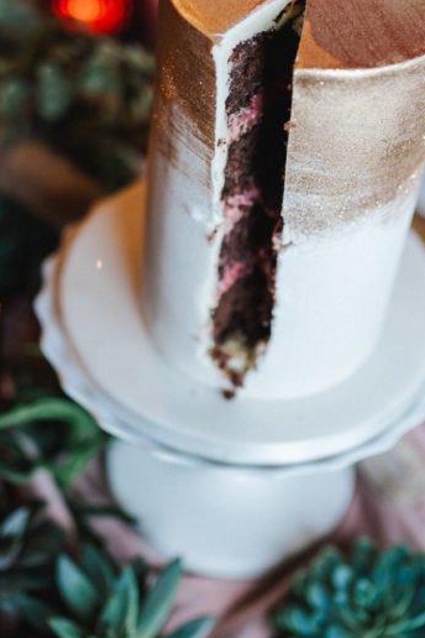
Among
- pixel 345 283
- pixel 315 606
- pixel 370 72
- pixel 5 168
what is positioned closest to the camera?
pixel 370 72

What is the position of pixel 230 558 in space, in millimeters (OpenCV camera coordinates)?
(11, 138, 595)

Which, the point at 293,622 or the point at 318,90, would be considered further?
the point at 293,622

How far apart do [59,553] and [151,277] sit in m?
0.16

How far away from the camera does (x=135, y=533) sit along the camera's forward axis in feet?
2.01

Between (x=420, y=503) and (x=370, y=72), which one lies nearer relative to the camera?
(x=370, y=72)

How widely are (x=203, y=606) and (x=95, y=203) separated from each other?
279mm

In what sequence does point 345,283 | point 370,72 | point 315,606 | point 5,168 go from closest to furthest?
1. point 370,72
2. point 345,283
3. point 315,606
4. point 5,168

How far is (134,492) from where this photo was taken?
23.9 inches

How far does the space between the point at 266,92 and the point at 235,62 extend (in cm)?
4

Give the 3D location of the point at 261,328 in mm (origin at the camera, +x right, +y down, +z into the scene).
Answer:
(25, 4, 507)

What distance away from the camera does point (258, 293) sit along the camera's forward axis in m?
0.51

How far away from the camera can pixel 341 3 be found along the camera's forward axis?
40cm

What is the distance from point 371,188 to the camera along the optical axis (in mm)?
424

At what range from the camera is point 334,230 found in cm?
43

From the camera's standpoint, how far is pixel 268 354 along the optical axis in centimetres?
49

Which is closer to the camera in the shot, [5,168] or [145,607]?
[145,607]

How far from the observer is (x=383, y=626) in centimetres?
53

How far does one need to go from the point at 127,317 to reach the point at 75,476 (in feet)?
0.35

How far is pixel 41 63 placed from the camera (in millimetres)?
747

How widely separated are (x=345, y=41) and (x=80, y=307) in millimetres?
229

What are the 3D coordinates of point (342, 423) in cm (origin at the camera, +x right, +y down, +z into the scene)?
(7, 5, 50)

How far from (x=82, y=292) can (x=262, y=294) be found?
107 mm
